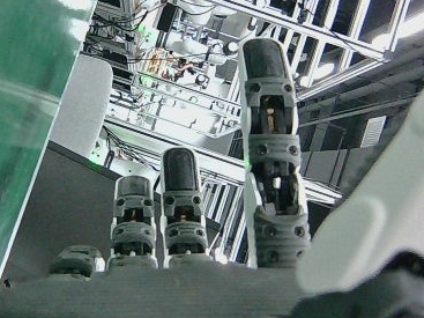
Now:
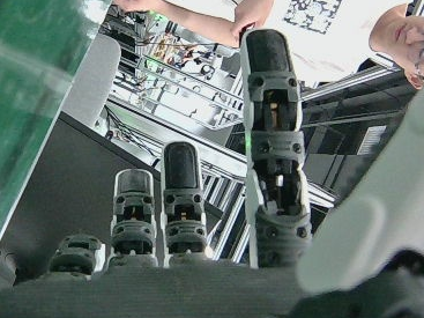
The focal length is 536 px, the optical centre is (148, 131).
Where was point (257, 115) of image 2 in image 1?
moved
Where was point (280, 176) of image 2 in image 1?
moved
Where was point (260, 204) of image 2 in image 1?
moved
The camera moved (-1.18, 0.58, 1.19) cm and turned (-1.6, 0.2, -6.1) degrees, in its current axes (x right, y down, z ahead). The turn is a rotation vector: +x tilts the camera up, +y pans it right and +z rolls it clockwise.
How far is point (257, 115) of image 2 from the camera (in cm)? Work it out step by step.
Same point in image 1: it moved, so can't triangulate
Depth ≈ 18.6 cm
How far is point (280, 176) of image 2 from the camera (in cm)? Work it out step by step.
Same point in image 1: it moved, so can't triangulate
Depth ≈ 18.2 cm
